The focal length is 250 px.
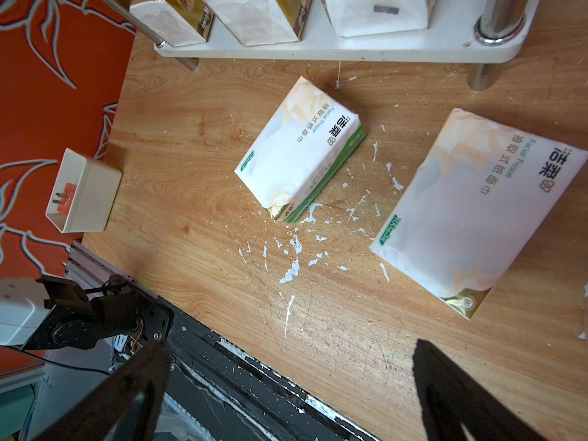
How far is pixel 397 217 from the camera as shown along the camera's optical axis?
21.4 centimetres

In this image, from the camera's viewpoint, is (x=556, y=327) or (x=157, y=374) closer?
(x=157, y=374)

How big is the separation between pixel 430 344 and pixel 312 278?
21.5 cm

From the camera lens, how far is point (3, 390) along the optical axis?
1.888 feet

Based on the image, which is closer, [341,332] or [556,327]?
[556,327]

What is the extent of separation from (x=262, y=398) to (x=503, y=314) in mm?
276

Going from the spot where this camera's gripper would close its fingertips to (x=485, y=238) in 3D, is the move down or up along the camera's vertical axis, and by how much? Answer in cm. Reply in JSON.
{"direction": "up", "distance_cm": 3.6}

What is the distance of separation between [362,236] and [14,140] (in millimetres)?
705

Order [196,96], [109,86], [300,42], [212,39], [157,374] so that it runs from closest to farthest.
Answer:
1. [157,374]
2. [300,42]
3. [212,39]
4. [196,96]
5. [109,86]

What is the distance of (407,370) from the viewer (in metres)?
0.243

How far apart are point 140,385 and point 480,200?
0.225 meters

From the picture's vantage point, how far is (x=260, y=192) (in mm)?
287

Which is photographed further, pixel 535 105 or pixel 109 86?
pixel 109 86

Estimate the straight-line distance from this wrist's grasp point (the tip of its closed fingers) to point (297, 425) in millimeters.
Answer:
258

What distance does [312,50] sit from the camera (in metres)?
0.264

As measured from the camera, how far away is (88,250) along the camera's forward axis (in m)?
0.568

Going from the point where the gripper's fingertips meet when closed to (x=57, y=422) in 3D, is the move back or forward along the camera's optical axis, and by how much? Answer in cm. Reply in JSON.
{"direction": "back", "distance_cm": 3.6}

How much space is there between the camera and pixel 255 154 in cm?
29.7

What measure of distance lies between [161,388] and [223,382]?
0.300 meters

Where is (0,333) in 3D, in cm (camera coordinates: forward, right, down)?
(29.1, -34.3, 12.3)

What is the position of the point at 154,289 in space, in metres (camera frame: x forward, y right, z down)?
(0.438, -0.246, 0.113)

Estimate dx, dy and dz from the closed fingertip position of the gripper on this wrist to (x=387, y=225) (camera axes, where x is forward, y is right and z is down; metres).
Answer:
(0.122, 0.082, -0.045)

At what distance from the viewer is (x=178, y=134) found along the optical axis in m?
0.468

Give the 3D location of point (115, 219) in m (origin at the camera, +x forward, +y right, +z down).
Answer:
(0.533, -0.386, -0.002)

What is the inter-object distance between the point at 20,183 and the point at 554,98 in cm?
86.5

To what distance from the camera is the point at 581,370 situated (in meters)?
0.189

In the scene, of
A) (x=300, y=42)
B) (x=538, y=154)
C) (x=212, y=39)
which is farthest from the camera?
(x=212, y=39)
